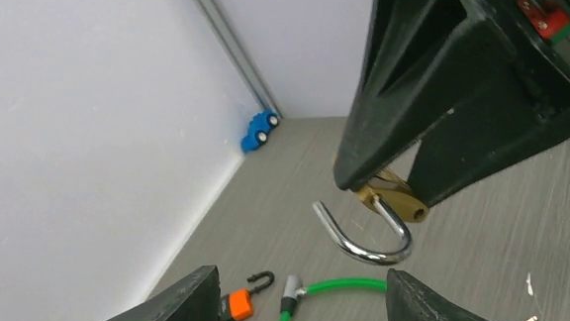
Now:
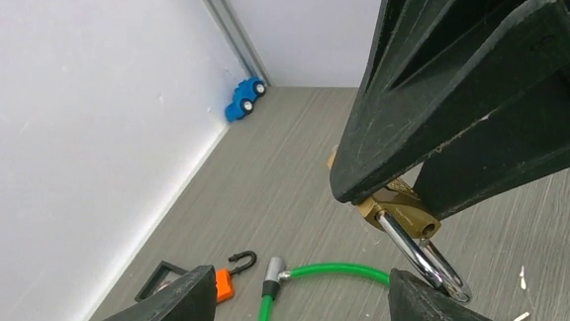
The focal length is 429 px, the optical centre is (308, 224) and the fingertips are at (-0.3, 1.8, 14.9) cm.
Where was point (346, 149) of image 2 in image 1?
[345, 147]
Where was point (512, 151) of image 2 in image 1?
[483, 143]
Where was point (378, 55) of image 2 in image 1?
[368, 71]
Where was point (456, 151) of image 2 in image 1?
[439, 146]
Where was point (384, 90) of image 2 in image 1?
[373, 97]
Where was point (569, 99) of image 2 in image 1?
[526, 98]
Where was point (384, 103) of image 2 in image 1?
[374, 107]
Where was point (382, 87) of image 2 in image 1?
[372, 95]
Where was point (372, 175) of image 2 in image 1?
[366, 165]
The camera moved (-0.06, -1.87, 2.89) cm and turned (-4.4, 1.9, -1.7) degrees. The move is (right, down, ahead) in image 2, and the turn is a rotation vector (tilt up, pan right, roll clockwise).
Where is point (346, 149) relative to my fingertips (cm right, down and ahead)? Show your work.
In image 1: (345, 147)
Lens distortion: small
Without the rotation = (345, 147) rotated by (4.4, -1.9, 1.7) degrees = (334, 114)
Disparity in y = 114 − 149 = -35 px
Pixels from centre = 114 − 224 = -110 px
Depth = (focal length × move down − pixels from centre × move ahead) ÷ disparity = (429 × (-1.87) − (-110) × 2.89) ÷ (-35) = (-802.23 − (-317.9)) ÷ (-35) = -484.33 ÷ (-35) = 13.8 cm
Right of the camera = (x − centre x) × depth ÷ focal length = (346 − 308) × 13.8 ÷ 429 = 1.2 cm
Down from the camera = (y − centre y) × depth ÷ focal length = (149 − 224) × 13.8 ÷ 429 = -2.4 cm
From the fingertips = (right, down, depth) − fingertips = (1.2, -2.4, 13.8) − (-0.3, 1.8, 14.9) = (1.5, -4.2, -1.1) cm
Is that point where the fingertips would close? no
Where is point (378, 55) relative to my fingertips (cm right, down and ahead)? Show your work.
In image 1: (368, 71)
Lens distortion: small
Without the rotation = (368, 71) rotated by (4.4, -1.9, 1.7) degrees = (360, 35)
Disparity in y = 35 − 55 = -20 px
Pixels from centre = 35 − 224 = -189 px
Depth = (focal length × move down − pixels from centre × move ahead) ÷ disparity = (429 × (-1.87) − (-189) × 2.89) ÷ (-20) = (-802.23 − (-546.21)) ÷ (-20) = -256.02 ÷ (-20) = 12.8 cm
Right of the camera = (x − centre x) × depth ÷ focal length = (378 − 308) × 12.8 ÷ 429 = 2.1 cm
Down from the camera = (y − centre y) × depth ÷ focal length = (55 − 224) × 12.8 ÷ 429 = -5.0 cm
From the fingertips = (right, down, depth) − fingertips = (2.1, -5.0, 12.8) − (-0.3, 1.8, 14.9) = (2.4, -6.8, -2.1) cm
Is that point where the fingertips would close? no
